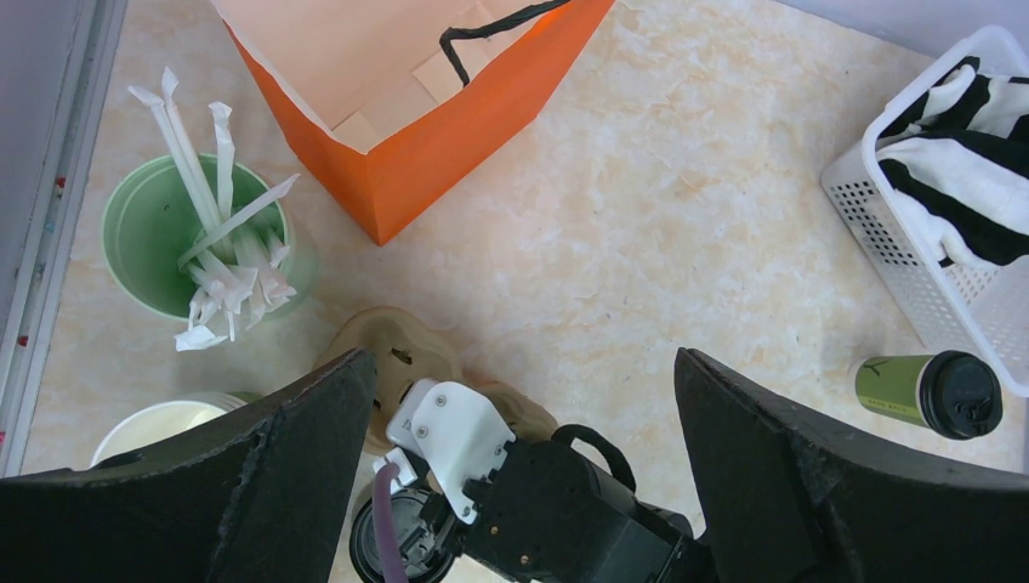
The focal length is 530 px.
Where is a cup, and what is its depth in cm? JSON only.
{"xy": [152, 221], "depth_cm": 36.2}
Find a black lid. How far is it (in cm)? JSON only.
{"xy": [962, 406], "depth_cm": 51.4}
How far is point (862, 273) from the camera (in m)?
0.640
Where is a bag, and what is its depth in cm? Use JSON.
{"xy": [384, 154], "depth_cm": 25.8}
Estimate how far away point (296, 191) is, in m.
0.481
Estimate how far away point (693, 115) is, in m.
0.592
